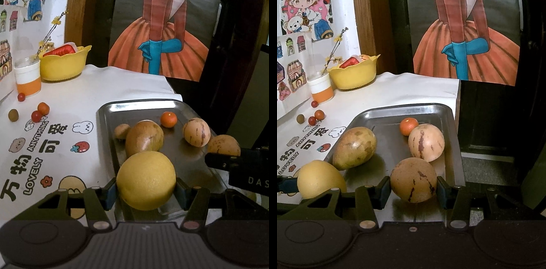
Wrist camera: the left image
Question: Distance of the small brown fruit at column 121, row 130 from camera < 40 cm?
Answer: yes

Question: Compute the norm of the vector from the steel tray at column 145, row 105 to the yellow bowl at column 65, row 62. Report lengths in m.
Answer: Approximately 0.285 m.

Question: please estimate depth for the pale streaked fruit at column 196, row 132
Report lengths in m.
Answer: It's roughly 0.236 m from the lens.

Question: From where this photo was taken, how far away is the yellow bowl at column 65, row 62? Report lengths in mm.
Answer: Its depth is about 395 mm.

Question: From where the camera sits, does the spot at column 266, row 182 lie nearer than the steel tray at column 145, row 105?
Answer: yes

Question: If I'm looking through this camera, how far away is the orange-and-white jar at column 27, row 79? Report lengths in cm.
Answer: Somewhere near 33.3 cm.

